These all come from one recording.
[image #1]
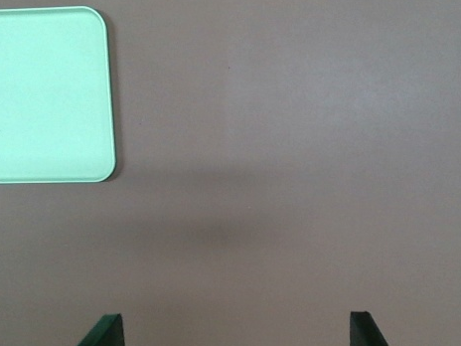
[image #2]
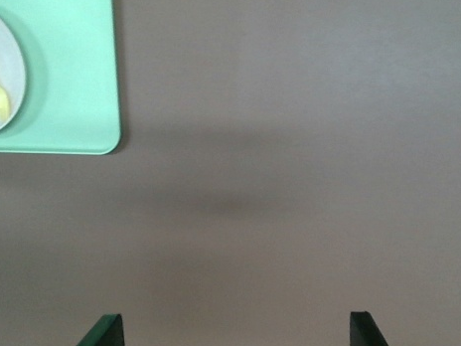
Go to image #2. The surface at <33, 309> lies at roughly 27 inches from the camera.
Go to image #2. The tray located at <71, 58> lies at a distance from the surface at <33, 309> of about 17 inches.
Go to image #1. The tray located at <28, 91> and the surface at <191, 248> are 14 inches apart.
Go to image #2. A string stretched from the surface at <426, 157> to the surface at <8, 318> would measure 29 inches.
